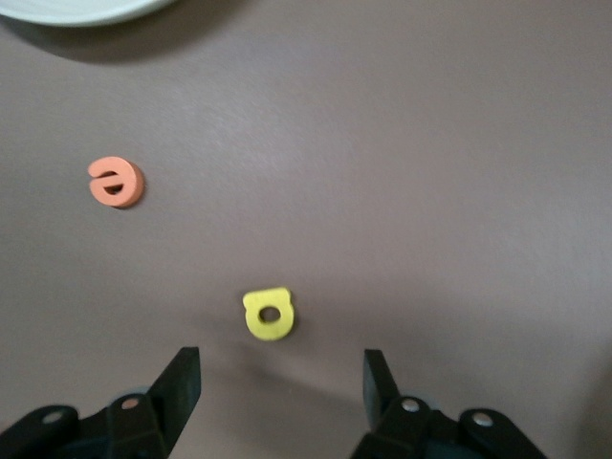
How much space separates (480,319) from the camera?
0.192 meters

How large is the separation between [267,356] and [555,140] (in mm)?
187

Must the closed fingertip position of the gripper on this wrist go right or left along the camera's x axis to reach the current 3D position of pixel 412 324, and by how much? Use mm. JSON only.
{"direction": "right", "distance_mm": 65}

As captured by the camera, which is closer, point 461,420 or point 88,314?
point 461,420

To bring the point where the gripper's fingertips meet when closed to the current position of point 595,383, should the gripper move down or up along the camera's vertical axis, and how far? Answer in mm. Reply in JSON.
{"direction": "down", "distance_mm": 19}

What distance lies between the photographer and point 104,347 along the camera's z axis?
20.0cm

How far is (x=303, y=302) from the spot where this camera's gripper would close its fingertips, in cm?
3.9

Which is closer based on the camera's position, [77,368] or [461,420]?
[461,420]

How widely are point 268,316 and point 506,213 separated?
0.135 m

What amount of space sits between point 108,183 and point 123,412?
4.90 inches

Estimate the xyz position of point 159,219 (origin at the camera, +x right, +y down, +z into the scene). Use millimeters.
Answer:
(-80, -6, 198)

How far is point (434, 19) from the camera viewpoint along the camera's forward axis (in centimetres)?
19.0

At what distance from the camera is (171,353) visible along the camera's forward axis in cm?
19.9

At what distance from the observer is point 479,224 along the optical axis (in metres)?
0.191

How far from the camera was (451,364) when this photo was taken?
19.3 cm

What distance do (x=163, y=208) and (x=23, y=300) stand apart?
9.4cm

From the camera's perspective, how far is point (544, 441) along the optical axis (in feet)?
0.628

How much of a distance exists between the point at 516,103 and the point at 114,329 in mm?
244

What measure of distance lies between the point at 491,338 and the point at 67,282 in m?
0.229

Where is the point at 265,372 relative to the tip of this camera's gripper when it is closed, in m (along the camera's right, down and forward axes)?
(-0.012, 0.016, 0.033)

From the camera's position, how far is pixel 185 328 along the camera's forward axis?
198 millimetres

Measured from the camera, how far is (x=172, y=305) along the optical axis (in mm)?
198

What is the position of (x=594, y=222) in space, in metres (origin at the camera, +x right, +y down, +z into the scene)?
(0.147, -0.004, 0.189)

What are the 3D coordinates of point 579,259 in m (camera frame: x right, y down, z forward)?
(0.140, 0.015, 0.189)
